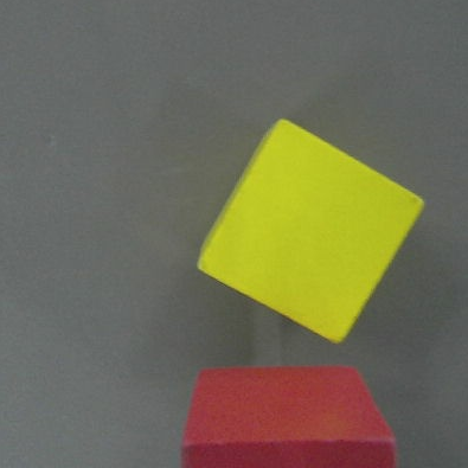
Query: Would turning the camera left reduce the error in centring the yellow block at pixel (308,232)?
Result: No
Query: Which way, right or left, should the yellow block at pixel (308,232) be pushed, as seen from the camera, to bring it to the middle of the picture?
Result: Left
